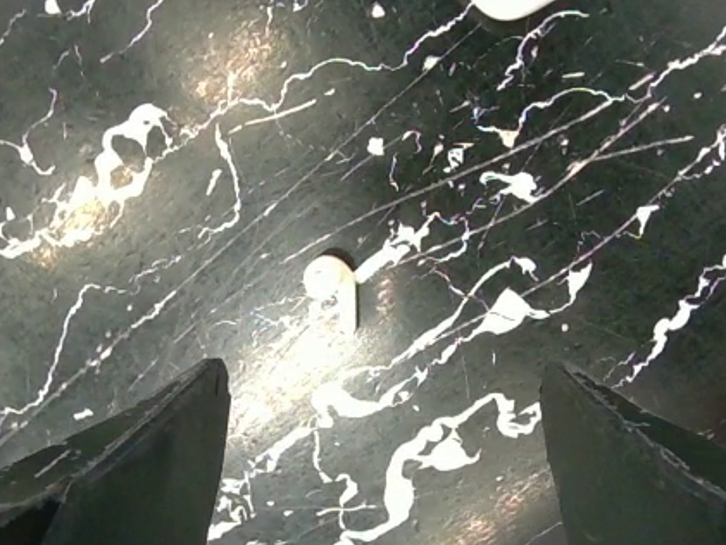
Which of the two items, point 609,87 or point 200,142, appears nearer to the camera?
point 609,87

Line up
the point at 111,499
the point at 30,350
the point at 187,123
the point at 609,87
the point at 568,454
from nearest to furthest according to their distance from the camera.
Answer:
the point at 111,499 < the point at 568,454 < the point at 609,87 < the point at 187,123 < the point at 30,350

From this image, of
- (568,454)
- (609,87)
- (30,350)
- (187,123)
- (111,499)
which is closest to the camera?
(111,499)

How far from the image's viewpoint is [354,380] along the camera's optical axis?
26.9 cm

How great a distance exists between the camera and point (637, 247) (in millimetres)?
248

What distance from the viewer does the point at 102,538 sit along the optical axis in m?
0.086

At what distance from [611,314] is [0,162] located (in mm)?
248

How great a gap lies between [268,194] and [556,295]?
0.384 ft

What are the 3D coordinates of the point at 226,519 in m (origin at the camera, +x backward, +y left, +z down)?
(-0.286, 0.058, 0.105)

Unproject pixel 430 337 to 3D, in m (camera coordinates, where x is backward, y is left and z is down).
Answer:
(-0.263, -0.026, 0.025)

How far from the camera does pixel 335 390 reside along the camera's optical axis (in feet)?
0.890

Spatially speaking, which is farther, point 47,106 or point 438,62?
point 47,106

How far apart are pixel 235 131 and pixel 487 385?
138 millimetres

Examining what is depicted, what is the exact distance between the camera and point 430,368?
265 mm

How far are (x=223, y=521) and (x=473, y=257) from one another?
153 millimetres

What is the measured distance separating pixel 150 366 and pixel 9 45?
13.8cm

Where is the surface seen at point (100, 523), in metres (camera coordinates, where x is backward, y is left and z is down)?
(-0.085, 0.033, 0.032)

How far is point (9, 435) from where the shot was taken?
0.293 meters

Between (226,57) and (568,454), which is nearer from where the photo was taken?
(568,454)

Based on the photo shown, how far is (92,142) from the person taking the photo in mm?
269

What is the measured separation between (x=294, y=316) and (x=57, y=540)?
0.194 metres

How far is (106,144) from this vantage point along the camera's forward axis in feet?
0.881

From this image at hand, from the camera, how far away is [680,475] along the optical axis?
0.260 feet
